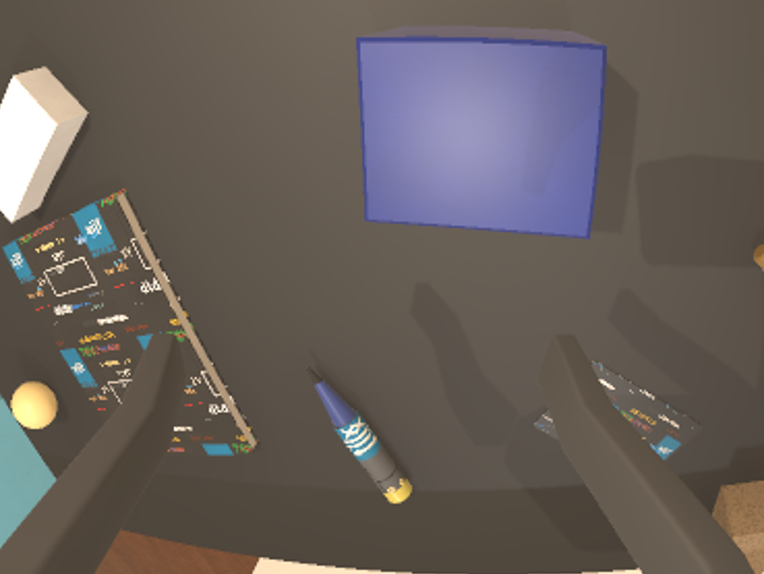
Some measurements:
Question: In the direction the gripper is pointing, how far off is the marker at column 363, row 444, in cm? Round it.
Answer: Approx. 10 centimeters.

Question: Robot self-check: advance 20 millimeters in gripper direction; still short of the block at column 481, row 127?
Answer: Yes.

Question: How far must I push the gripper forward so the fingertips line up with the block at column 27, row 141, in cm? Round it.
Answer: Approx. 17 centimeters.

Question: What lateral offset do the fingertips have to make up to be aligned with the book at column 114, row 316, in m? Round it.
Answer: 0.14 meters to the left.

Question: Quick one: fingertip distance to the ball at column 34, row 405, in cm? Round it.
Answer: Approx. 37 centimeters.

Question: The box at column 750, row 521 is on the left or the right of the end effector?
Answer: Right.

